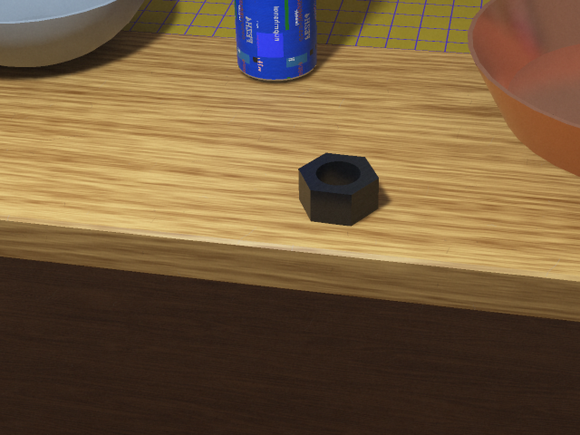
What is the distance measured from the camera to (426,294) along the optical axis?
1.896ft

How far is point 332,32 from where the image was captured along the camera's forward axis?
78.8 cm

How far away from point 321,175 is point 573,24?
25.1 cm

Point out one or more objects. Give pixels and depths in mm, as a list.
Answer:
- nut (338,198): 584 mm

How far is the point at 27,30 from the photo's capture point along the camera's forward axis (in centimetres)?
69.0

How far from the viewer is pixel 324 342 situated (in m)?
1.513

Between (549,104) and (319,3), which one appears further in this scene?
(319,3)

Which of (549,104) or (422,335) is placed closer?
(549,104)

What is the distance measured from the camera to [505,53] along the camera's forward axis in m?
0.715

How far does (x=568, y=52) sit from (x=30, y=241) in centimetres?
37.7

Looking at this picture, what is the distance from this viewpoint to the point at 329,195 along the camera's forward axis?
585 mm

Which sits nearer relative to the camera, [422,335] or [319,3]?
[319,3]

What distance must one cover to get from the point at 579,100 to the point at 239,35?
0.219 metres

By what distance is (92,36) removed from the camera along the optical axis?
720 mm

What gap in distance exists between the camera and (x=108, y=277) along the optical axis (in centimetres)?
164.1

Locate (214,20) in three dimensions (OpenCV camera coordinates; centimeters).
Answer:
(-5.5, -14.4, 80.8)

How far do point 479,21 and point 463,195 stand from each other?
0.140 meters

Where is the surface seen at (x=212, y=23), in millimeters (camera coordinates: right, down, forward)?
(-56, -141, 805)
